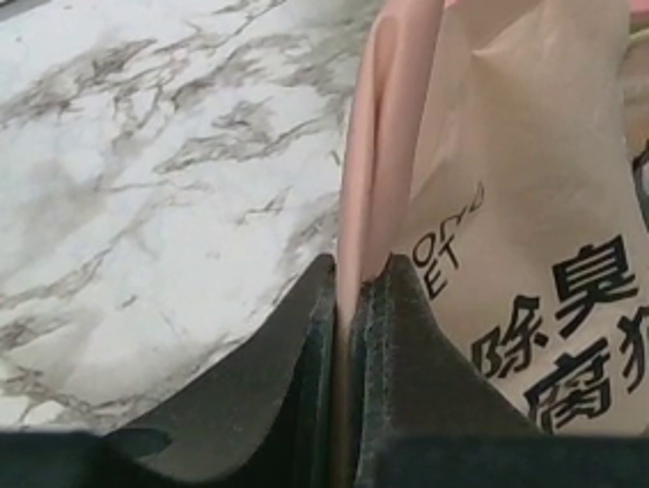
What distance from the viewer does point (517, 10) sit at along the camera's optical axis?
165 millimetres

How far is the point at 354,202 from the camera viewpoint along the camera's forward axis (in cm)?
13.2

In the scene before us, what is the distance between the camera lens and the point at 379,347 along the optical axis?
101mm

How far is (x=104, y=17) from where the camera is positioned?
0.557 meters

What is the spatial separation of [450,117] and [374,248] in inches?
1.53

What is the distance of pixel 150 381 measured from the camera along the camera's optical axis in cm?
42.2

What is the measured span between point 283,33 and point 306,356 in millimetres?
456

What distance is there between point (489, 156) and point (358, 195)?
1.91 inches

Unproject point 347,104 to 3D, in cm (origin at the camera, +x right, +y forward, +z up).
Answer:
(1.3, 49.9, 7.8)

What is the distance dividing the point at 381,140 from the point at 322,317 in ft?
0.105

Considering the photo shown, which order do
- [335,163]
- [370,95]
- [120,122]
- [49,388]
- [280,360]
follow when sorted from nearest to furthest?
1. [280,360]
2. [370,95]
3. [49,388]
4. [335,163]
5. [120,122]

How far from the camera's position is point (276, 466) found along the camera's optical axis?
0.067 meters

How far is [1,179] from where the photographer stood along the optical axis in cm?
49.5

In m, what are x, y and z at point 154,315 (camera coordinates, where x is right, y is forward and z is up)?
(-0.080, 0.440, -0.033)

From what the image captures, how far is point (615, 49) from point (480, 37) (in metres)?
0.037

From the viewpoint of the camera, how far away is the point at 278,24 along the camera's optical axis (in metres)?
0.538

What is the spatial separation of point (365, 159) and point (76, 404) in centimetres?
32.2

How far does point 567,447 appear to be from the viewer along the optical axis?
3.3 cm

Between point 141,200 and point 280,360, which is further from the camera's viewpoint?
point 141,200

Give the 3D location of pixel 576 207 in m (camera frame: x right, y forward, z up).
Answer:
(0.054, 0.190, 0.008)

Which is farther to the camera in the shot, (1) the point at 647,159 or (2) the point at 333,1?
(2) the point at 333,1

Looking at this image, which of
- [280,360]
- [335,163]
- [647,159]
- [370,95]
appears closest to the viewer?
[280,360]

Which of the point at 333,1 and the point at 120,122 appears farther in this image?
the point at 333,1
